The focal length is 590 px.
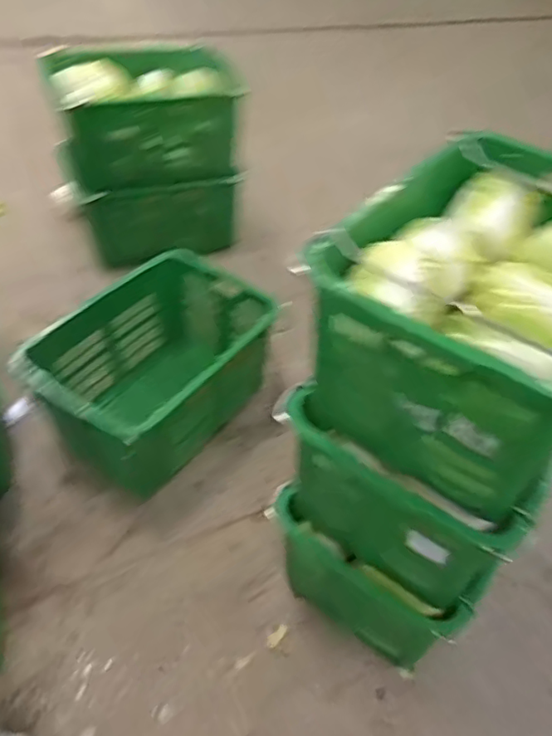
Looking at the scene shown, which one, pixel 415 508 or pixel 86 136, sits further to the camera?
pixel 86 136

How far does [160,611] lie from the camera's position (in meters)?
1.53

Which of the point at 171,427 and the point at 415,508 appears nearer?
the point at 415,508

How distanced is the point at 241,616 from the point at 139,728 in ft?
1.06

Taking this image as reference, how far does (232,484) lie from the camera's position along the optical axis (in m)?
1.75

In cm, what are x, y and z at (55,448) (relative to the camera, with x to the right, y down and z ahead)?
(-62.1, 22.7, 173.3)

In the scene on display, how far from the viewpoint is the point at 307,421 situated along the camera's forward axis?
1.09m

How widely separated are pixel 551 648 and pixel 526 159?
1.13m

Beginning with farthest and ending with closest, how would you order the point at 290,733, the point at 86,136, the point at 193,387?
the point at 86,136, the point at 193,387, the point at 290,733

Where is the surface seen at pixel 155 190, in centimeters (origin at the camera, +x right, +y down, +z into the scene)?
(-44.7, -66.6, 226.3)

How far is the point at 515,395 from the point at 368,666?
0.95m

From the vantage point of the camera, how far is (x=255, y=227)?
263.0 centimetres

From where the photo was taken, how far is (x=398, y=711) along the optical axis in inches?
51.94

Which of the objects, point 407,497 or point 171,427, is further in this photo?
point 171,427

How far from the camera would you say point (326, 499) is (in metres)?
1.18

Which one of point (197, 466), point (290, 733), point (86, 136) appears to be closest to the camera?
point (290, 733)

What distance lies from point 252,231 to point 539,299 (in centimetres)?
183.1

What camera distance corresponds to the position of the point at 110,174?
2155mm

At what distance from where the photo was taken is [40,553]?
62.78 inches

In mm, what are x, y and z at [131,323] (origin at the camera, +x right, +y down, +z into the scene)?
(-451, -142, 1912)

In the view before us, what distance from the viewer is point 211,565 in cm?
161.3

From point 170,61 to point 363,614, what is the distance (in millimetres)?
1919

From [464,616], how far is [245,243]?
1.87 metres
